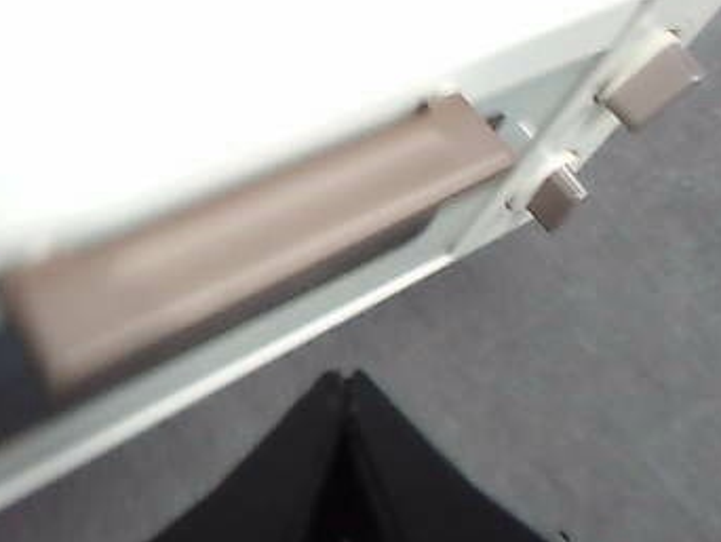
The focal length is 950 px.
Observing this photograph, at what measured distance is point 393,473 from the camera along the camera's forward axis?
0.328 feet

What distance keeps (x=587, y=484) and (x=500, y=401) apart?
5.2cm

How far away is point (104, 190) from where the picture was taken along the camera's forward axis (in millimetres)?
203

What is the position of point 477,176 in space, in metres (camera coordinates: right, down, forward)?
(0.031, -0.025, 0.256)

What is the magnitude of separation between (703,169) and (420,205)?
38.6cm

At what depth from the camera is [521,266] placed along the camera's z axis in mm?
495

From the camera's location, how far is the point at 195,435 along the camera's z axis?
39.6 centimetres

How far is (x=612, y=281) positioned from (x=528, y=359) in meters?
0.08

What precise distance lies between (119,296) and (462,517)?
4.99 inches

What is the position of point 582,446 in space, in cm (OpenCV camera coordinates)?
(10.3, 8.1, 45.2)

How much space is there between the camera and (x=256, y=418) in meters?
0.41

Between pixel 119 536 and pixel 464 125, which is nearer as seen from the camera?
pixel 464 125

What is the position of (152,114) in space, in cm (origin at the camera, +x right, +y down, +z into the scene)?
(-4.7, -3.5, 21.5)

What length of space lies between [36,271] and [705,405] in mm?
380

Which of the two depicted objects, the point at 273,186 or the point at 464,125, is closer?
the point at 273,186

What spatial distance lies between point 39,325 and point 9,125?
44mm

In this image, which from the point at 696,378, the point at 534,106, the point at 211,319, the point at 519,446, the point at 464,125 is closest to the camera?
the point at 211,319

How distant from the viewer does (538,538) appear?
8.9 cm

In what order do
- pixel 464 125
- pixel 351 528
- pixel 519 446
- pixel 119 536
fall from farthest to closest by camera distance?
pixel 519 446, pixel 119 536, pixel 464 125, pixel 351 528

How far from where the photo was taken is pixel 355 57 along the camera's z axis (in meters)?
0.24

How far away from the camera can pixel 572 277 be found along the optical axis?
0.50m

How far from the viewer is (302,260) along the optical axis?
8.75 inches
